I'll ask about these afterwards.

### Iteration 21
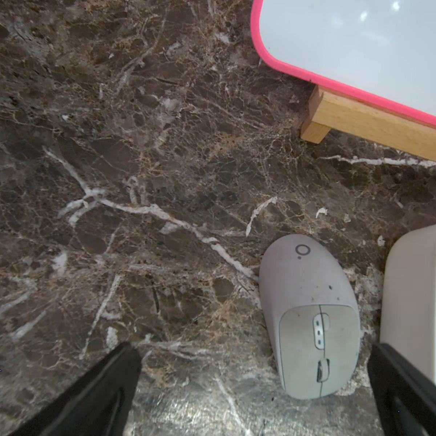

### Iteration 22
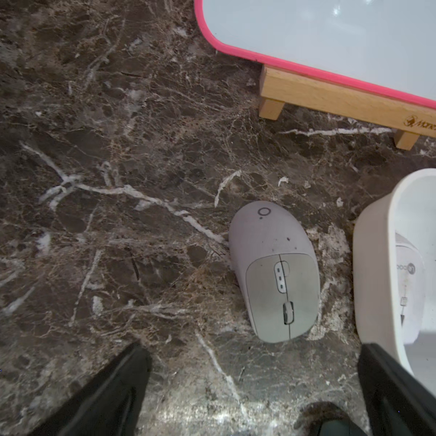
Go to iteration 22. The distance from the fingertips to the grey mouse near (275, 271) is 8.6 cm.
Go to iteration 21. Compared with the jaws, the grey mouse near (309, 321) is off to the right.
